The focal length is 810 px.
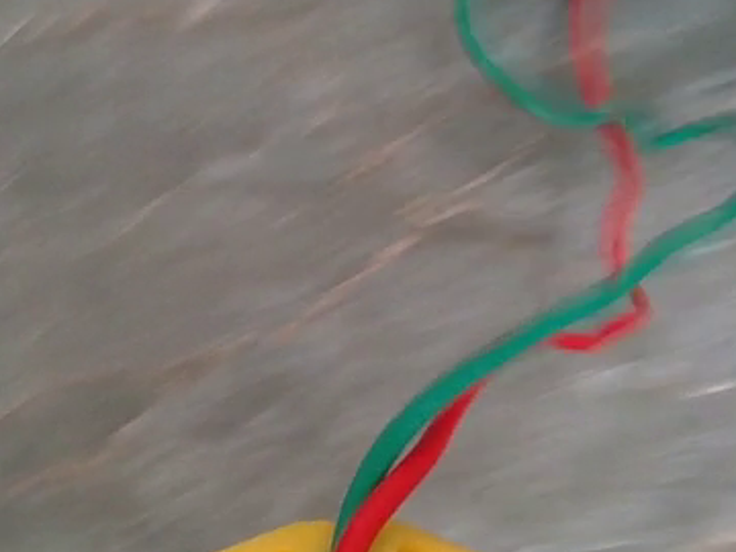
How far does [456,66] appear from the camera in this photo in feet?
0.60

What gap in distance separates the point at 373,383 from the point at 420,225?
3.6 cm

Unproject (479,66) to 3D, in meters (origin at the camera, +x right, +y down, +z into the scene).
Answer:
(0.025, -0.048, 0.184)

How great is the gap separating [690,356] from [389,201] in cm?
7.4

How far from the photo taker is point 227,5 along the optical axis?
0.586 ft

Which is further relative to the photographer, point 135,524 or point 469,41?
point 469,41

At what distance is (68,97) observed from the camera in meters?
0.17

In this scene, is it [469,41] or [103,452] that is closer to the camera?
[103,452]

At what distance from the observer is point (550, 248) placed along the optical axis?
0.18 meters

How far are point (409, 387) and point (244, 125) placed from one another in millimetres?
67

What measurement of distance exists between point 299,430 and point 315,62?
0.265ft

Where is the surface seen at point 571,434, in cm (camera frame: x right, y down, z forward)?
(4.3, 3.4, 17.4)

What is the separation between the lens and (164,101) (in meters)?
0.17

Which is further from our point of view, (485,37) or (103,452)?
(485,37)

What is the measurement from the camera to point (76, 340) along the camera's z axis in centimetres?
16.3

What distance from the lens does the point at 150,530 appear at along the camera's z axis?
0.521 ft

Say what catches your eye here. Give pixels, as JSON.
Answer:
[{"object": "red cable", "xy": [620, 182]}, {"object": "green cable", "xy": [722, 207]}]

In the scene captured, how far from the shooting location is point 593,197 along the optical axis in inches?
7.20
